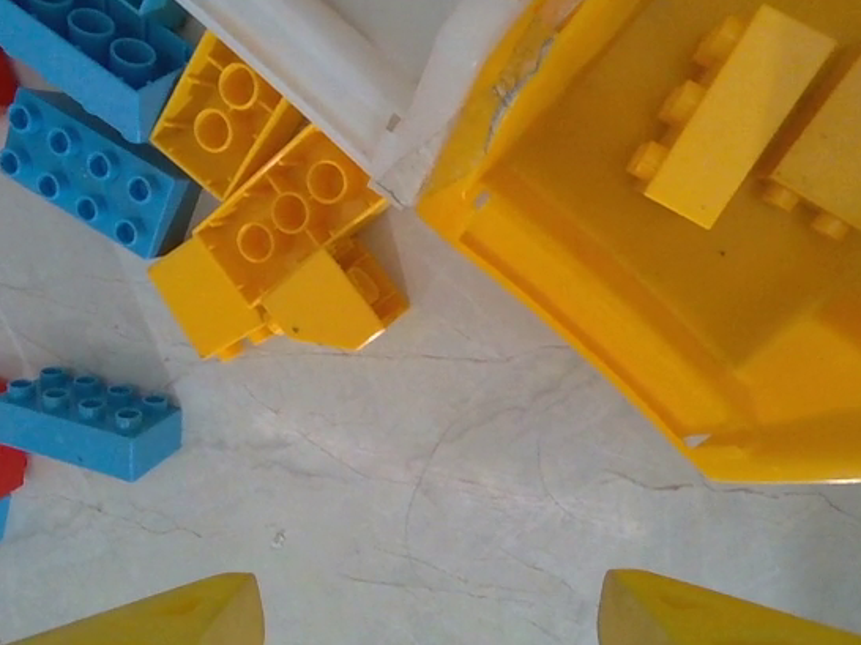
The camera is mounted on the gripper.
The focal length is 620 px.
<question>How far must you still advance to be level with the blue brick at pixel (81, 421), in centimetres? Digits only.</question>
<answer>13.0</answer>
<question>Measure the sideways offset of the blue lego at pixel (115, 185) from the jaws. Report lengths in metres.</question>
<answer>0.105 to the left</answer>
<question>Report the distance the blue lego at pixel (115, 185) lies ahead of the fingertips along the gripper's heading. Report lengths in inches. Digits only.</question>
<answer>5.7</answer>
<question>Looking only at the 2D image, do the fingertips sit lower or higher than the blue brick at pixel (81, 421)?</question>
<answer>Lower</answer>
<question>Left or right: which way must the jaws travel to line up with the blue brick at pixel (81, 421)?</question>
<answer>left</answer>
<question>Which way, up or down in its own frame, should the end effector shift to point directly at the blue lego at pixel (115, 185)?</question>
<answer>up</answer>
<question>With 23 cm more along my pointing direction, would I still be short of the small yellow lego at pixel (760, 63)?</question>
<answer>No</answer>
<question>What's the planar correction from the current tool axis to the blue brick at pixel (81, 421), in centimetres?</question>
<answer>12.8 to the left, then 4.7 down</answer>
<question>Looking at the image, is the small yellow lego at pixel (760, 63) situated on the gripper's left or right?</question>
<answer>right</answer>
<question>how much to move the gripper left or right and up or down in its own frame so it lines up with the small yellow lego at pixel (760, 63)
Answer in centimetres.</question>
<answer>7.8 to the right, then 7.3 up</answer>
